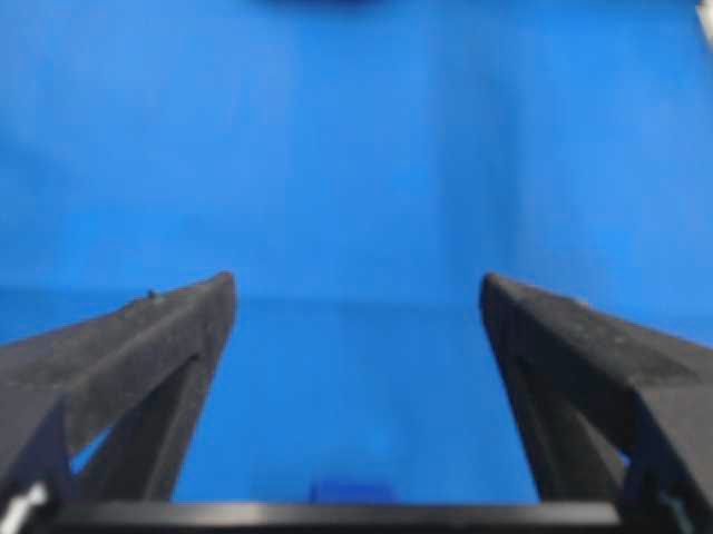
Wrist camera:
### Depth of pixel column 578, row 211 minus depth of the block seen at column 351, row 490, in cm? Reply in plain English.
The additional distance from the camera to pixel column 578, row 211, beyond the block seen at column 351, row 490, is 14.1 cm.

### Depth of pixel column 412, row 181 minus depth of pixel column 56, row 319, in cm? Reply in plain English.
The additional distance from the camera to pixel column 412, row 181, beyond pixel column 56, row 319, is 6.9 cm.

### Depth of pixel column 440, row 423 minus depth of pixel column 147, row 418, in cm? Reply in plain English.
The additional distance from the camera to pixel column 440, row 423, beyond pixel column 147, row 418, is 24.3 cm.

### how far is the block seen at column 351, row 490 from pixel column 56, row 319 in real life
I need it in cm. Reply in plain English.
The distance from pixel column 56, row 319 to the block seen at column 351, row 490 is 19.1 cm.

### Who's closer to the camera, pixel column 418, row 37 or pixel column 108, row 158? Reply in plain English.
Weighing pixel column 418, row 37 against pixel column 108, row 158 for camera distance, the nearer is pixel column 108, row 158.

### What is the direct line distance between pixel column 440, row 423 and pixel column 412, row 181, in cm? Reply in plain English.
The direct distance between pixel column 440, row 423 and pixel column 412, row 181 works out to 16.0 cm.

